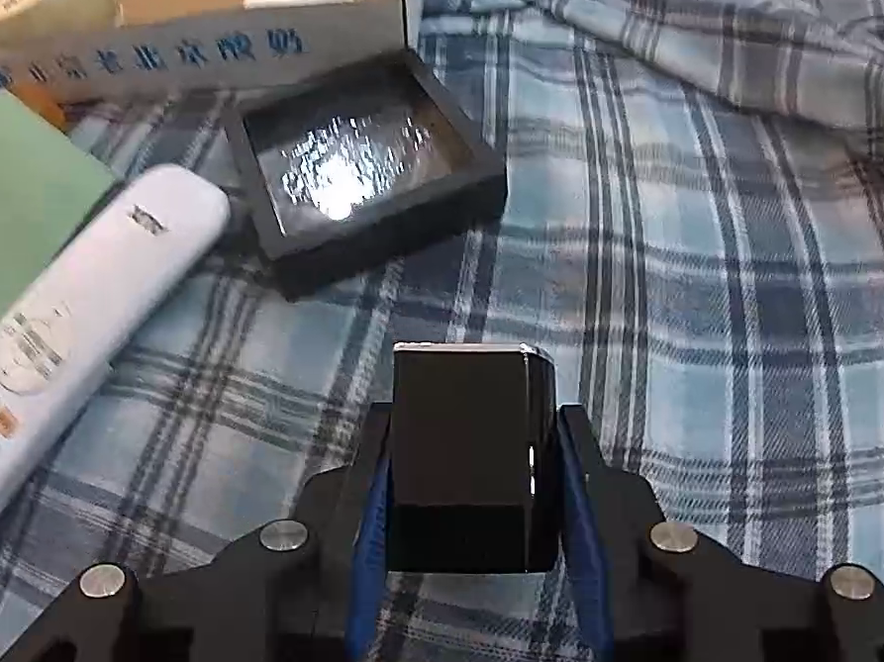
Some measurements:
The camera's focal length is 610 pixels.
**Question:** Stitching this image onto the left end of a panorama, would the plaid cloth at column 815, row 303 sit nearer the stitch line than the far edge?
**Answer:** yes

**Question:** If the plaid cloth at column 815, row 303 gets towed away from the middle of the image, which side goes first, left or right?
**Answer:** right

